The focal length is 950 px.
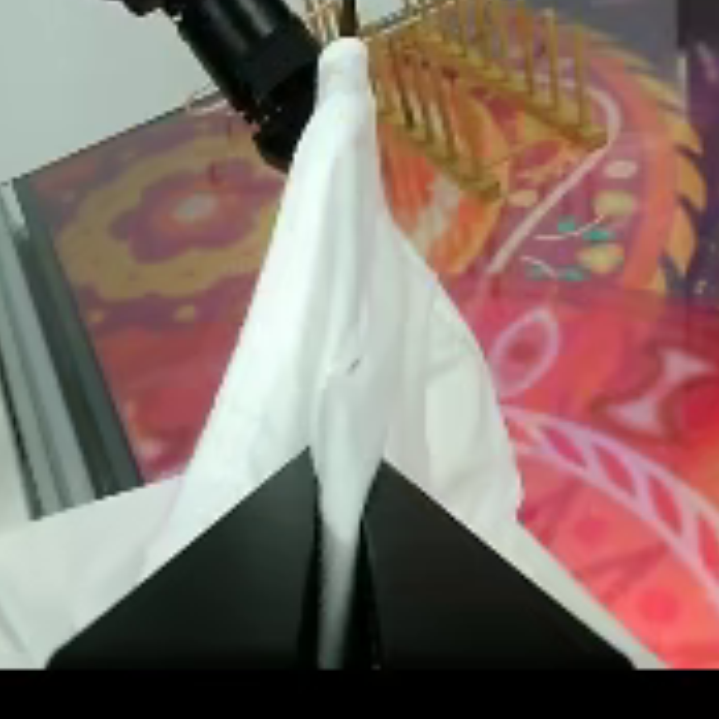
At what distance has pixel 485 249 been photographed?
725mm

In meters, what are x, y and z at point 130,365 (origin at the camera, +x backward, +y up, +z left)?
(-0.725, -0.005, 0.177)

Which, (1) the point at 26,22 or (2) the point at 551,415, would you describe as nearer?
(2) the point at 551,415

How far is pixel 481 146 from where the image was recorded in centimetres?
84.9

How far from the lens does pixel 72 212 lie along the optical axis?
37.71 inches

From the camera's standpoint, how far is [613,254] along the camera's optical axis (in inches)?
26.88

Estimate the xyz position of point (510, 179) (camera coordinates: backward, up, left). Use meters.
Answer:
(-0.794, 0.150, -0.125)

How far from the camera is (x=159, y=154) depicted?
101.4cm

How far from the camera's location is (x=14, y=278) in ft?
2.874

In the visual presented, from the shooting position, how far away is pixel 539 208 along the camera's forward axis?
2.461 feet

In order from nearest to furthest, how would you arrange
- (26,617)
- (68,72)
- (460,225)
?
(26,617) < (460,225) < (68,72)

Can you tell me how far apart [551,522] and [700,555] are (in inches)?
3.02

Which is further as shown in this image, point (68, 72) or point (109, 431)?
point (68, 72)

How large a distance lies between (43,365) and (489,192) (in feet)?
1.276

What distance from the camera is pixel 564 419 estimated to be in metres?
0.570

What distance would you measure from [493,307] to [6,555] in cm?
36.1

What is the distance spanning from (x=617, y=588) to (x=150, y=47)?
85.5 centimetres

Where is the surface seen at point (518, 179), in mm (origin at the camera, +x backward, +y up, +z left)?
(-791, 149, -132)

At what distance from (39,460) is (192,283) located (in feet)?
0.691

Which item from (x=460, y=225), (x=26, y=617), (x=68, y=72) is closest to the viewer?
(x=26, y=617)

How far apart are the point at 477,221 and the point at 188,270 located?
9.88 inches

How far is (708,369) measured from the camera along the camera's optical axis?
57.2cm
